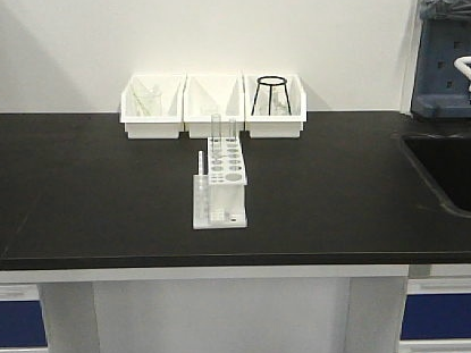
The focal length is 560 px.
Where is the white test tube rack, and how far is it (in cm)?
(219, 195), 105.3 cm
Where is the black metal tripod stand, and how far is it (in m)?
(266, 81), 1.573 m
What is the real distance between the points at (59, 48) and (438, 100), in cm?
107.2
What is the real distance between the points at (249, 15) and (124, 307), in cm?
84.5
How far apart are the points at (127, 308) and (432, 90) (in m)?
1.037
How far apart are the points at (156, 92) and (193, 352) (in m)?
0.726
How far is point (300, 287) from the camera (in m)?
1.436
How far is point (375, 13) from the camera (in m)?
1.527
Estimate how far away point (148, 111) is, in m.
1.540
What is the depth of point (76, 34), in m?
1.542
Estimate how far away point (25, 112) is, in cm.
163.3
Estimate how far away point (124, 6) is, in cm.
150.6
